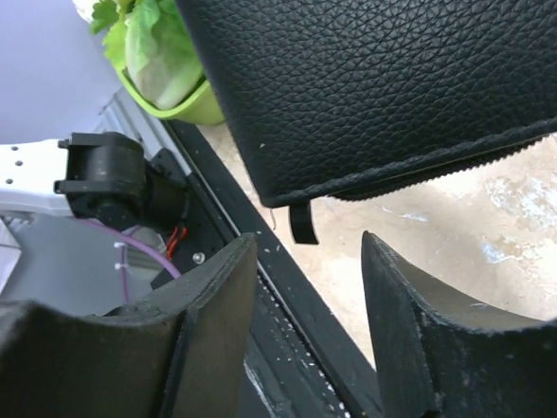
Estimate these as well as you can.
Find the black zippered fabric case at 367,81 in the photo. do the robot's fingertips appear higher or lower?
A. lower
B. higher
A.

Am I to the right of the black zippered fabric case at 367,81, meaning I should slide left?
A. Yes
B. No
B.

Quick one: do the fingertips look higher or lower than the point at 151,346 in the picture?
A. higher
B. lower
A.

